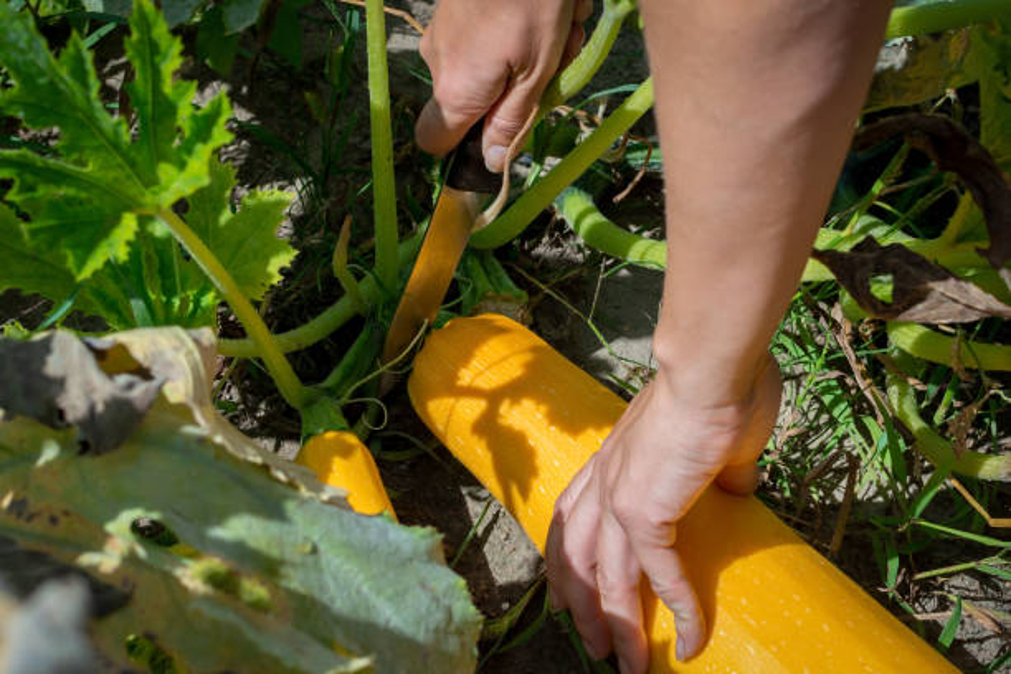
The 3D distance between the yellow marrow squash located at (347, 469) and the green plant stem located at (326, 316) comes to 5 inches.
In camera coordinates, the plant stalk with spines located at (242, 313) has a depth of 30 inches.
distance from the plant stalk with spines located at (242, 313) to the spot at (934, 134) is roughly 15 inches
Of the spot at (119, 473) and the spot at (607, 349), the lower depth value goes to the spot at (119, 473).
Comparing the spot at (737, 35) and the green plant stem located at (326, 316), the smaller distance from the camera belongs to the spot at (737, 35).
